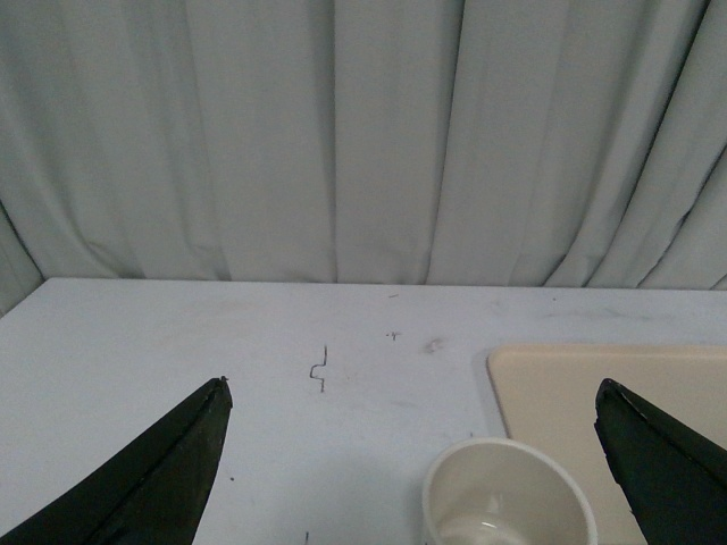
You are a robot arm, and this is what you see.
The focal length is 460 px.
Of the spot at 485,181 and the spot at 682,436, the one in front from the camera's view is the spot at 682,436.
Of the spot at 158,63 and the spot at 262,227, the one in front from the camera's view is the spot at 158,63.
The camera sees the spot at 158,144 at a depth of 48.7cm.
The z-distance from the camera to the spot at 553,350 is 49.0cm.
